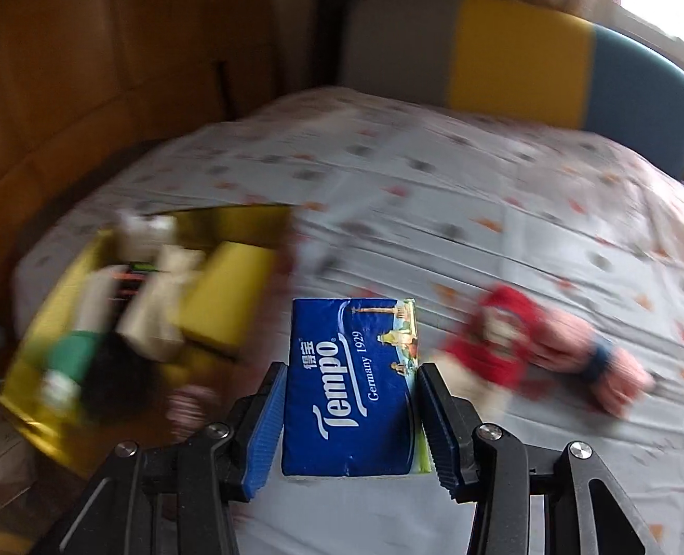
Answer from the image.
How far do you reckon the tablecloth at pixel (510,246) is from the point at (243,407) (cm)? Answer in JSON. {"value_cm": 32.6}
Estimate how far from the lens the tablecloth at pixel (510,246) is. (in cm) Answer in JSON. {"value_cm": 31.9}
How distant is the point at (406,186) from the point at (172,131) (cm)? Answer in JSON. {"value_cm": 97.7}
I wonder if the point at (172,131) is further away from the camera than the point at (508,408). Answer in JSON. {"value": true}
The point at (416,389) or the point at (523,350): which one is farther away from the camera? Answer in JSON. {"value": "point at (523,350)"}
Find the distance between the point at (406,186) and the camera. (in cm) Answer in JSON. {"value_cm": 40.7}
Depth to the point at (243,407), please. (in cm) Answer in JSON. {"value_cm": 8.6}
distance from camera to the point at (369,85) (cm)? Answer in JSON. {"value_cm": 86.9}
